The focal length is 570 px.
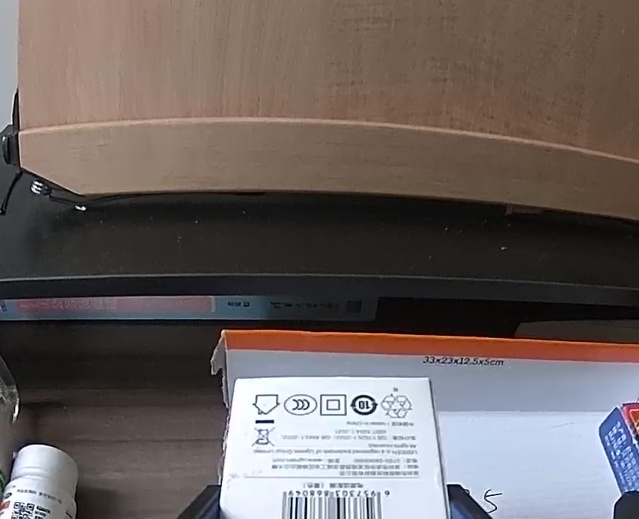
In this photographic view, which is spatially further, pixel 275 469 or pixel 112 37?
pixel 112 37

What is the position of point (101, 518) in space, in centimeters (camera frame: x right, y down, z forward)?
(-9.6, 10.8, 21.5)

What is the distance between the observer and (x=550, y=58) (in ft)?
0.906

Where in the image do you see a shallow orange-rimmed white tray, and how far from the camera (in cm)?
(530, 443), 26.0 cm

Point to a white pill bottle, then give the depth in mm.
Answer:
(39,497), 189 mm

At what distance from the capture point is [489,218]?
29.0 cm

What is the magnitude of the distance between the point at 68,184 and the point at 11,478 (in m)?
0.142

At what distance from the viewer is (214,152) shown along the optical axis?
0.875 ft

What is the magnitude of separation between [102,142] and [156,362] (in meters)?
0.119

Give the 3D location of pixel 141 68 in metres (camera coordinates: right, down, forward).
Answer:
(-0.086, -0.097, 0.262)

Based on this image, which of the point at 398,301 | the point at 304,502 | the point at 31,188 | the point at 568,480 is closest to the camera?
the point at 304,502

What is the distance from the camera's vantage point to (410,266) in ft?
0.827

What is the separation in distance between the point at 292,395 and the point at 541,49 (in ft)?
0.752

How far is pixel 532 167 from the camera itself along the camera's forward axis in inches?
11.11

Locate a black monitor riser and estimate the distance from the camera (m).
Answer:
[323,259], 0.250 m

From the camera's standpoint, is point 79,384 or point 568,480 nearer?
point 568,480

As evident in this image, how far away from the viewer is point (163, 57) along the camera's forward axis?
0.858 ft

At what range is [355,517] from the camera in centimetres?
12.4

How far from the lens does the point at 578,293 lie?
257mm

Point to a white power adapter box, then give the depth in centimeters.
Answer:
[334, 497], 12.9 centimeters

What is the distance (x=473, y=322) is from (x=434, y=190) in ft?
0.246
